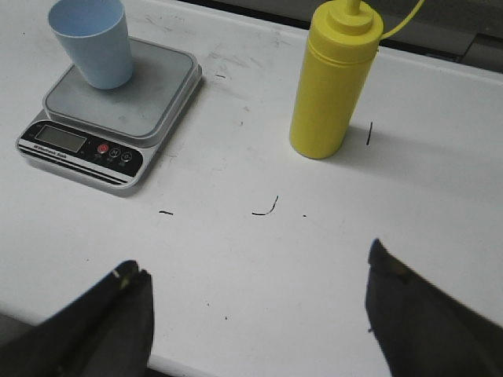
TCP lateral offset to the bottle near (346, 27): right by 7.5 centimeters
fingertips → the scale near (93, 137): 37.1 centimeters
sideways move to the cup: left by 18.2 centimeters
